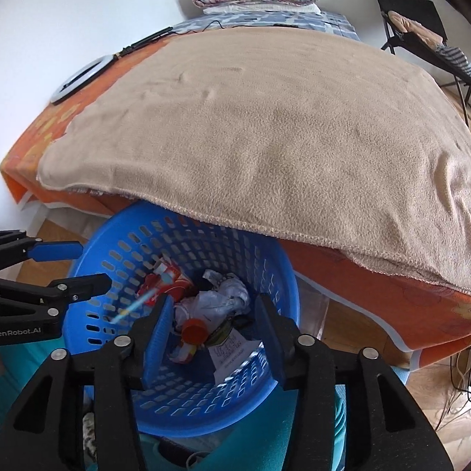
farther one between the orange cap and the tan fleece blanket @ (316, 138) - The orange cap
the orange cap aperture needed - 47 mm
